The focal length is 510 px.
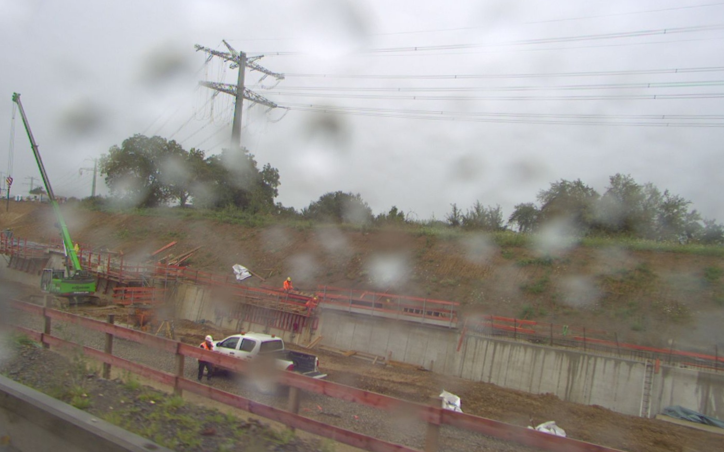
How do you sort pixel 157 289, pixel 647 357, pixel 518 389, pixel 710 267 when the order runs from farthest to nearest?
pixel 157 289
pixel 710 267
pixel 647 357
pixel 518 389

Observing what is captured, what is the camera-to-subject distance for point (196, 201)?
253ft

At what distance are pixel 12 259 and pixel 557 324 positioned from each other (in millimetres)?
64587

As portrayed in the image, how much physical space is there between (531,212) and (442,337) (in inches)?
1081

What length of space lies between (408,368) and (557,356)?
7.69 m

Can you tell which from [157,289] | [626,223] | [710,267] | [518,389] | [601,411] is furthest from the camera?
[626,223]

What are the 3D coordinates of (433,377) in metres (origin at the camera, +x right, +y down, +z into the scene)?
(3.42, 6.98, 24.26)

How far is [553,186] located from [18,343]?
159 feet

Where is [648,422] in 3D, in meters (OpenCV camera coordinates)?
(10.92, 7.24, 19.77)

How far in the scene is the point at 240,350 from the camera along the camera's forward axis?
61.5 ft

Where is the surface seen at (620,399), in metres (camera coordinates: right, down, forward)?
(12.40, 8.03, 24.85)

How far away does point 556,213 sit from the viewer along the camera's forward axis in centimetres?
4894

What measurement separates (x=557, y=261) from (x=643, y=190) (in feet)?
62.1

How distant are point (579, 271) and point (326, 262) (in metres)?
19.0

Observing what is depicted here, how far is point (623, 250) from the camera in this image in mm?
34378

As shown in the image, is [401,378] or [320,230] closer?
[401,378]

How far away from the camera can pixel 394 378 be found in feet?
77.2

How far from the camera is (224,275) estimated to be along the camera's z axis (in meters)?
43.8

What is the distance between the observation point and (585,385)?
2575 centimetres

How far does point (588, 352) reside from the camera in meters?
26.2

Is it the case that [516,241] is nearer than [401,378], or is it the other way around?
[401,378]

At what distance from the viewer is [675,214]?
4765 cm

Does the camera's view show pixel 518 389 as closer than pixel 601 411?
No
